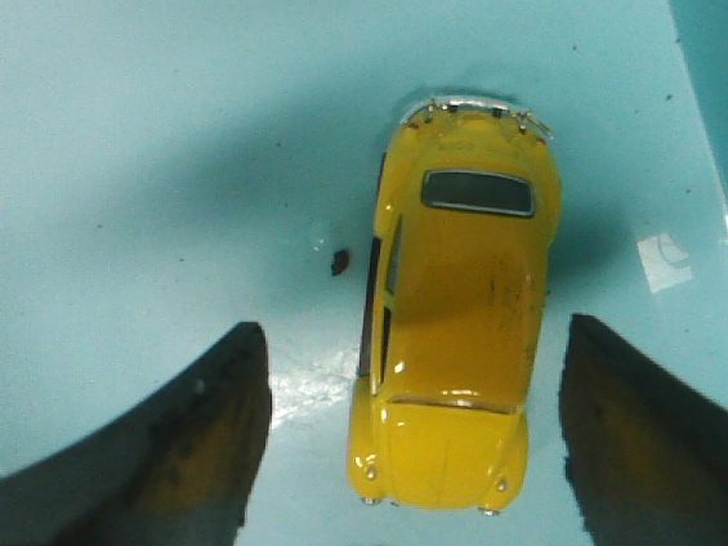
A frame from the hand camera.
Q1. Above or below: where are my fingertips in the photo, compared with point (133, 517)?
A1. above

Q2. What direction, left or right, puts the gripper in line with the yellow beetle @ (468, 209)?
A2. right

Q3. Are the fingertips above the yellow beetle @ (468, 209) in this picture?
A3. no

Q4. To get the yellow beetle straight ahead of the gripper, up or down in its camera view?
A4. up

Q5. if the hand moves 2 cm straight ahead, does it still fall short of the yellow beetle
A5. yes

